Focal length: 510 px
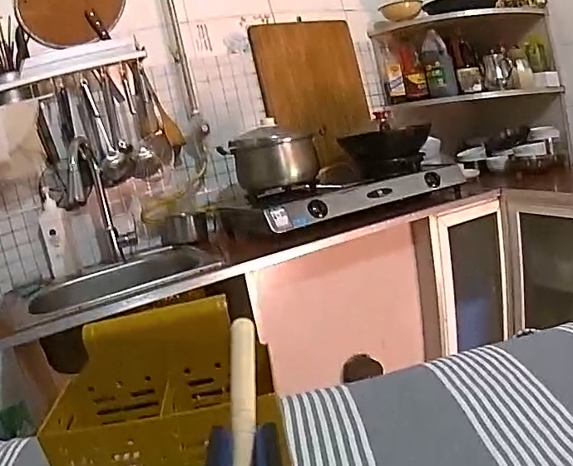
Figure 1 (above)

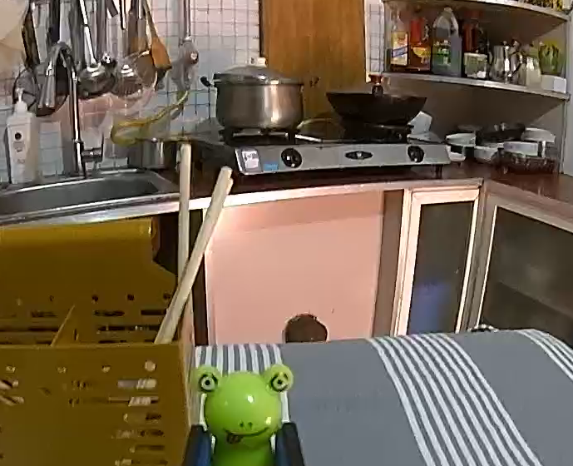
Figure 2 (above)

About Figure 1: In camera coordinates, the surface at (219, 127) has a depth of 1.74 metres.
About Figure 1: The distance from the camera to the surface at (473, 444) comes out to 0.37 metres.
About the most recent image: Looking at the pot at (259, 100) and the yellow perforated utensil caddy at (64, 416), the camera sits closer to the yellow perforated utensil caddy.
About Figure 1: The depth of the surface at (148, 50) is 1.61 metres.
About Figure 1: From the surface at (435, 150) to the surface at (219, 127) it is 0.78 metres.
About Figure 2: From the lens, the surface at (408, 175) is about 1.45 metres away.
